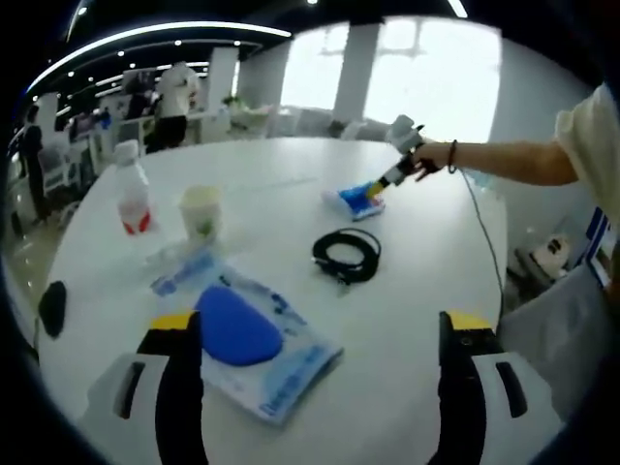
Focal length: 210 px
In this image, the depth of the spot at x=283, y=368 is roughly 15.3 cm.
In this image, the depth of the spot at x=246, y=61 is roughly 424.5 cm.
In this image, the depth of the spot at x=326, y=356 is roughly 16.4 cm.
